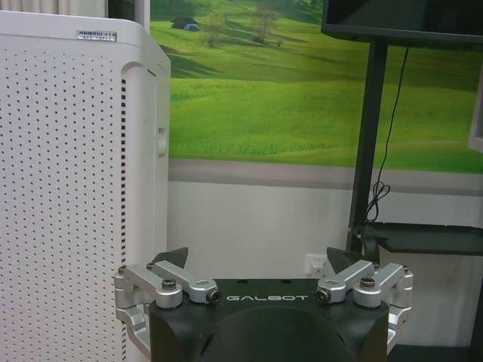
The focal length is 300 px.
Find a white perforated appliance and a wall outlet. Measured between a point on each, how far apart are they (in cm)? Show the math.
White perforated appliance: at (84, 81), depth: about 53.6 cm
Wall outlet: at (315, 262), depth: about 113.8 cm
Offset across the image: about 74.5 cm
Depth offset = 113.8 - 53.6 = 60.2 cm
Straight-line distance = sqrt(offset across the image^2 + depth offset^2) = sqrt(74.5^2 + 60.2^2) = 95.8 cm
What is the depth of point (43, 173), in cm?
56.1
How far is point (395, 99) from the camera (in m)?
1.052
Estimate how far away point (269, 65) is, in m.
1.033
